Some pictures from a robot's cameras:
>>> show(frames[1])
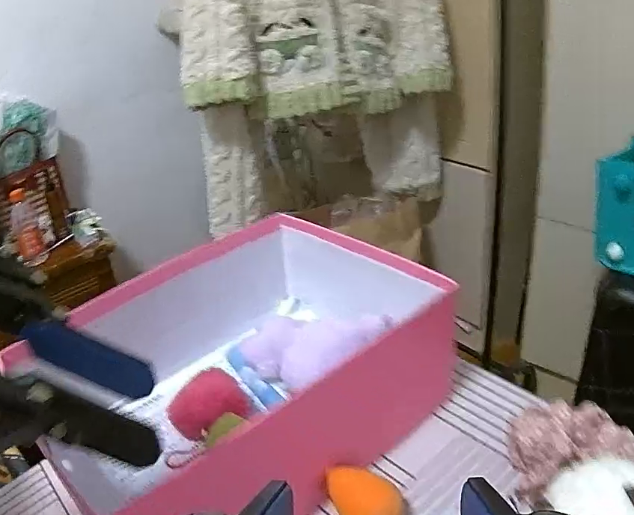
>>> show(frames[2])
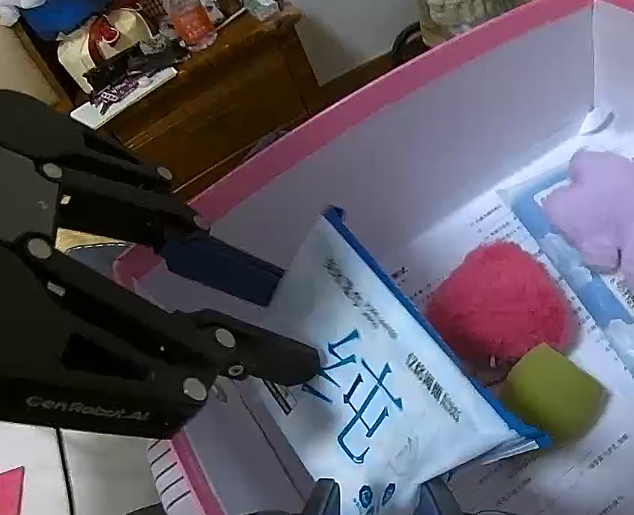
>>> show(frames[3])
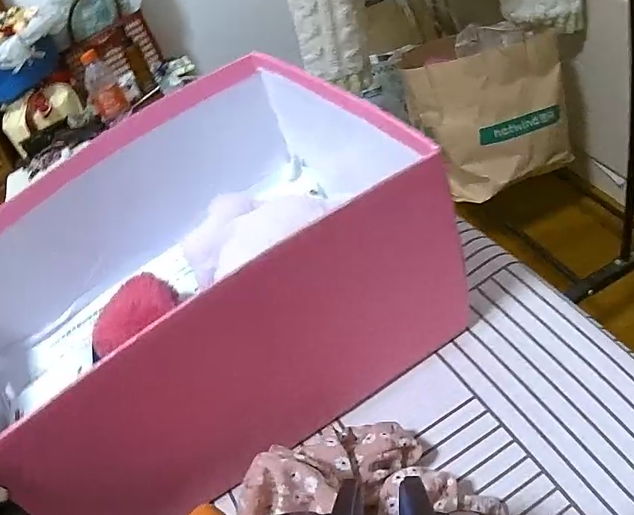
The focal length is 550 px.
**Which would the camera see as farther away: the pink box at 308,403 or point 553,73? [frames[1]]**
Point 553,73.

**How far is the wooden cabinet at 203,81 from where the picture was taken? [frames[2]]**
992 millimetres.

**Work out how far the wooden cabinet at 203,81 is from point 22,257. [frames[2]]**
924 millimetres.

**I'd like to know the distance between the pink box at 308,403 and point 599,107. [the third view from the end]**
904 millimetres.

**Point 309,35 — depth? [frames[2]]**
1418 millimetres.

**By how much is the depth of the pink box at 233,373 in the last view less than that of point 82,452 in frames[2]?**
396 millimetres.

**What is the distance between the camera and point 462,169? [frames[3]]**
1100 millimetres.

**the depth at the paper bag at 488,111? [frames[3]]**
1030 millimetres.

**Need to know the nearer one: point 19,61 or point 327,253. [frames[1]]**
Point 327,253.

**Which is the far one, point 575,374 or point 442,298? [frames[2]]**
Point 442,298.

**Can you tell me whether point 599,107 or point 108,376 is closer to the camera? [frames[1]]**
Point 108,376.

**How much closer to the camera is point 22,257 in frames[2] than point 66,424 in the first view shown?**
23 millimetres.

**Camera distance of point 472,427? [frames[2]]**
147 millimetres.

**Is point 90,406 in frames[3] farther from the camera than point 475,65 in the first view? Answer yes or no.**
No.

